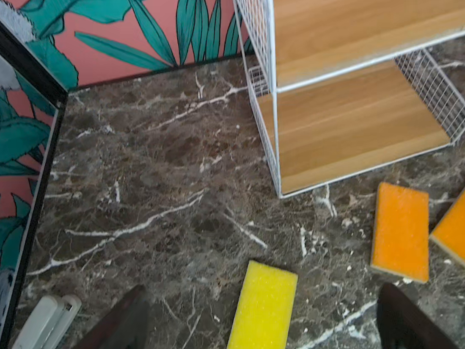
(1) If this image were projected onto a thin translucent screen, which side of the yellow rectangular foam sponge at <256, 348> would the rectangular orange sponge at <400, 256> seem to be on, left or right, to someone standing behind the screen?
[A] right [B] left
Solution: B
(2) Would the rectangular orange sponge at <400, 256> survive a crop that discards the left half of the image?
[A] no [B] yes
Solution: B
